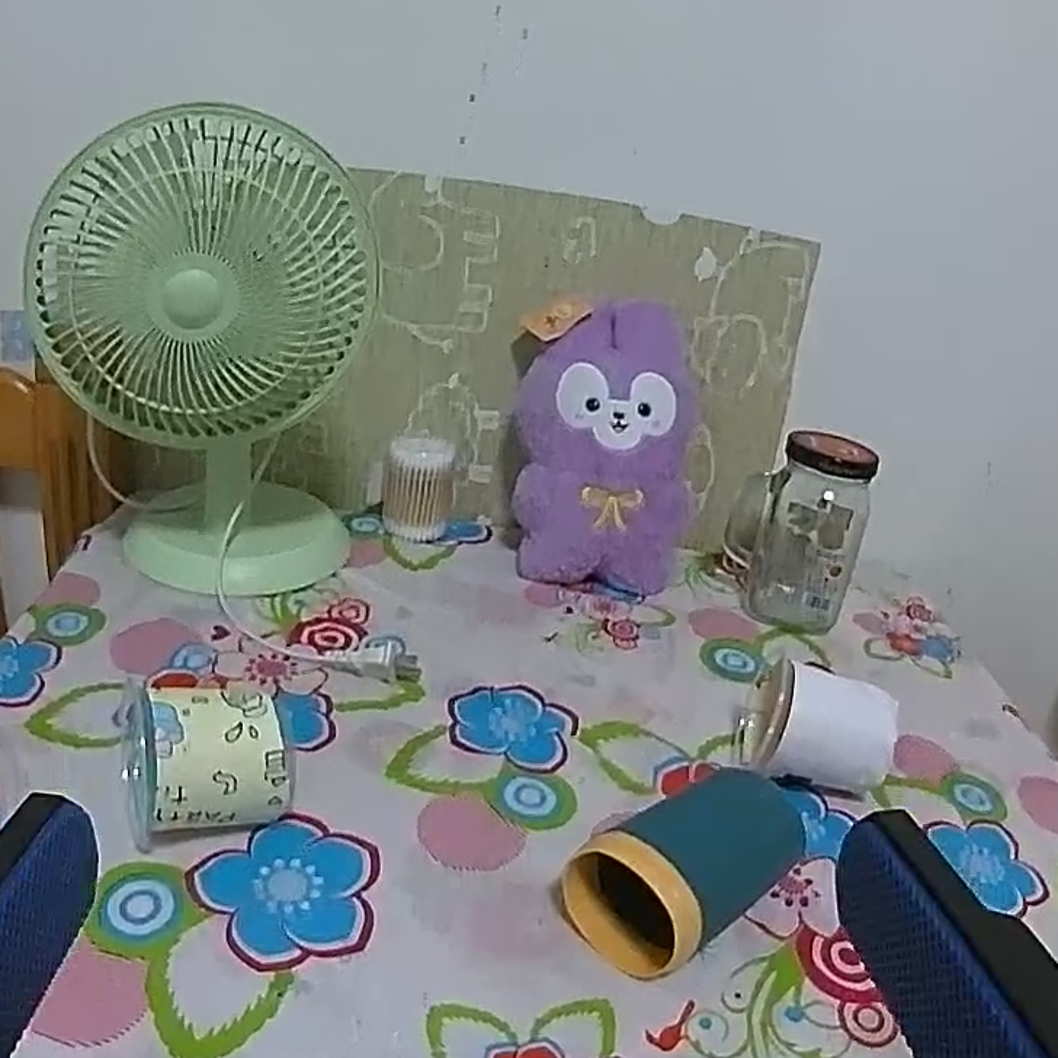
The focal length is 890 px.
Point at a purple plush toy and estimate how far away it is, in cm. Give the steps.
Location: (606, 449)
Edge pixels: (593, 584), (614, 302)
Size in pixels = sqrt((614 - 593)**2 + (584 - 302)**2) = 283 px
Actual size ~ 22.1 cm
Depth = focal length * actual size / size in pixels = 890 * 22.1 / 283 = 69.5 cm
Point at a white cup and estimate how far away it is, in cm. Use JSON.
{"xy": [824, 721], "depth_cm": 44.2}
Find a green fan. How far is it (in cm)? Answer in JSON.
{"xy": [207, 326], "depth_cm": 48.6}
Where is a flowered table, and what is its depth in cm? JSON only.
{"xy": [308, 1002], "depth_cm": 31.6}
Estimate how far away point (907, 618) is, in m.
0.686
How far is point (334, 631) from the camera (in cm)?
58.2
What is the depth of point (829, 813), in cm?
45.2
